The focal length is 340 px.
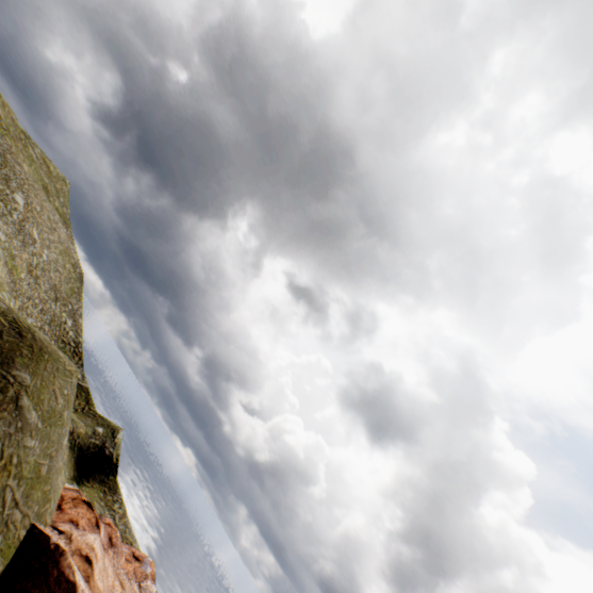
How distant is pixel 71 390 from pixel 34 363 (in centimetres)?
394

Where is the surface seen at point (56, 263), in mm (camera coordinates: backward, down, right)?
(-49456, -4982, -34736)

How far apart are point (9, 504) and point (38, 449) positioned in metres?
2.92

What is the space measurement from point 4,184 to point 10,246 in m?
8.41

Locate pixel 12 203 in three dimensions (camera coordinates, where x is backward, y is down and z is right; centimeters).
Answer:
(-3958, -1094, -3318)

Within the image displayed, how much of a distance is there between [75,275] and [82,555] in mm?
45369

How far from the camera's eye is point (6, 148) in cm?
4481

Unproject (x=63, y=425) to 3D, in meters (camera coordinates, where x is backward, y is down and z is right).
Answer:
(-23.80, 8.64, -15.93)

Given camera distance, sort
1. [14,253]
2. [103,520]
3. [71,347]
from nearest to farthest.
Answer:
[103,520], [14,253], [71,347]

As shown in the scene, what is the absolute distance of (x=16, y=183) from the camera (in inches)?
1632

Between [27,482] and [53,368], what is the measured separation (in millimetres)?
6729

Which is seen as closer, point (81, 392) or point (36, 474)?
point (36, 474)

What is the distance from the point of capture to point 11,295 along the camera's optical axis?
3638cm

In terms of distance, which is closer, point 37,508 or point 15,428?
point 15,428

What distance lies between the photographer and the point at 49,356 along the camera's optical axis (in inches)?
923

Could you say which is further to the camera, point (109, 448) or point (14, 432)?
point (109, 448)

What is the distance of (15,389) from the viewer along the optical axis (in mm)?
19906

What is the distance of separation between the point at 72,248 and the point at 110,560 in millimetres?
51736

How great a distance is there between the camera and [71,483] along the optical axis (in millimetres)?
33851

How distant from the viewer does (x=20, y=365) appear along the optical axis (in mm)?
20813

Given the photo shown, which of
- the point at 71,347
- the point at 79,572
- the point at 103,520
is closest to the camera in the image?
the point at 79,572

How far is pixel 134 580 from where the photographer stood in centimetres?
2856

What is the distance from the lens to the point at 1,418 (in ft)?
60.9
